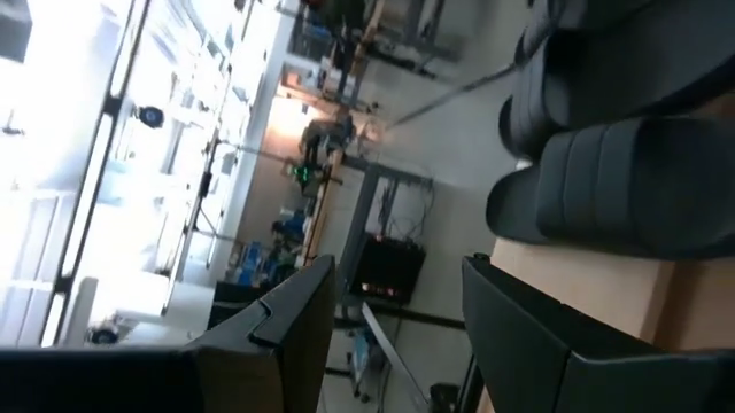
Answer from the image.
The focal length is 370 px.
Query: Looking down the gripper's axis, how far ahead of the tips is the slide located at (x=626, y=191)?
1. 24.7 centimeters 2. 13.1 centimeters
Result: 2
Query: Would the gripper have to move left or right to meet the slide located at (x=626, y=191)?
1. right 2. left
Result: 1
